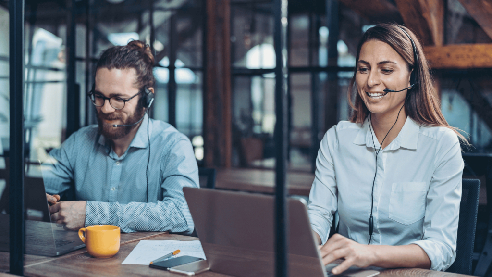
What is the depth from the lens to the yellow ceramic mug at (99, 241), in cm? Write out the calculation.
Opposite edges: (77, 234), (120, 234)
True size across the line of sight ≈ 12.0 cm
Size in pixels = 120 - 77 = 43 px
Focal length ≈ 430 px
Depth = focal length × true size / size in pixels = 430 × 12.0 / 43 = 120.0 cm
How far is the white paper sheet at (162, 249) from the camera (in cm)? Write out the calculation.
Opposite edges: (127, 256), (205, 257)
True size across the line of sight ≈ 24.0 cm
Size in pixels = √((205 - 127)² + (257 - 256)²) = 78 px
Depth = focal length × true size / size in pixels = 430 × 24.0 / 78 = 132.3 cm
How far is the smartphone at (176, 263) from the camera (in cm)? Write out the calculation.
Opposite edges: (149, 266), (203, 259)
True size across the line of sight ≈ 14.7 cm
Size in pixels = √((203 - 149)² + (266 - 259)²) = 54 px
Depth = focal length × true size / size in pixels = 430 × 14.7 / 54 = 117.1 cm
